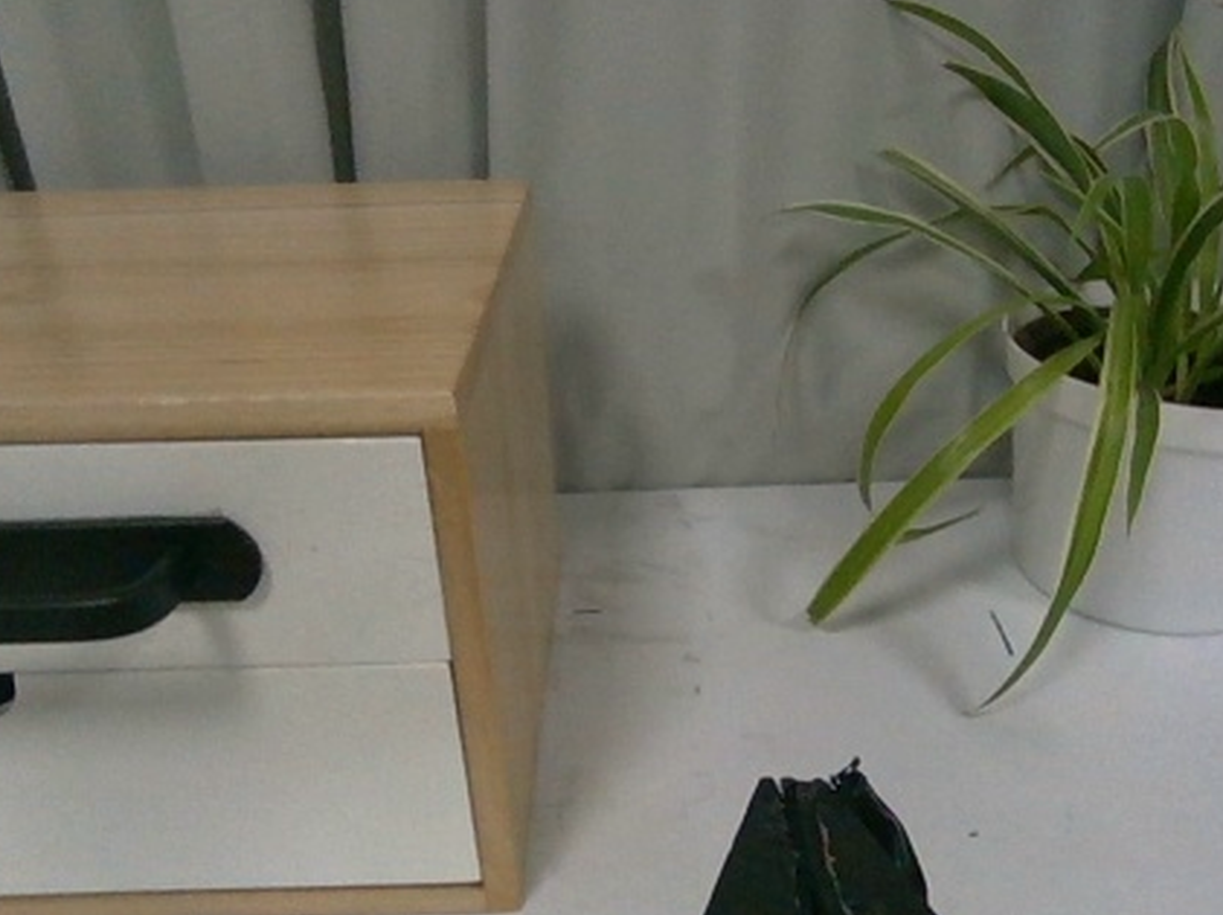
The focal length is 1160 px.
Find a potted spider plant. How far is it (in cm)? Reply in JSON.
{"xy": [1207, 448], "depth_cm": 49.7}
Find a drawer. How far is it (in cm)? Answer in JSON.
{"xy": [167, 777], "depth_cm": 38.6}
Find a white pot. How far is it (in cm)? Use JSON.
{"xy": [1207, 559], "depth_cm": 53.3}
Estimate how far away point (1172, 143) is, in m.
0.498
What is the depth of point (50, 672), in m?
0.361
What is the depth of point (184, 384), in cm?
32.9
